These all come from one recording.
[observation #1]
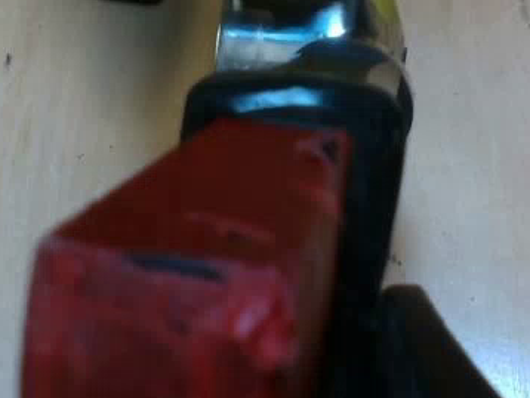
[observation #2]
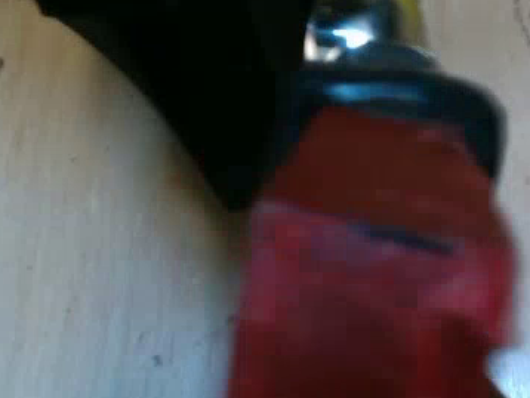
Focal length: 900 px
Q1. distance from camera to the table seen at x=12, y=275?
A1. approximately 24.7cm

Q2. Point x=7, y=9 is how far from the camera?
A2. approximately 28.2cm

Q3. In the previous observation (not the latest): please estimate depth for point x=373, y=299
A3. approximately 11.1cm

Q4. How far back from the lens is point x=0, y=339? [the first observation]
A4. approximately 24.1cm

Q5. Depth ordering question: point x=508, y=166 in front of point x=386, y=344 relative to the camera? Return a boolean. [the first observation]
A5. false

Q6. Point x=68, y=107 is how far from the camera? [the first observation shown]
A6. approximately 26.4cm

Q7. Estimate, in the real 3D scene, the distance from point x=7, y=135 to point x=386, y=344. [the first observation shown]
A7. approximately 18.9cm

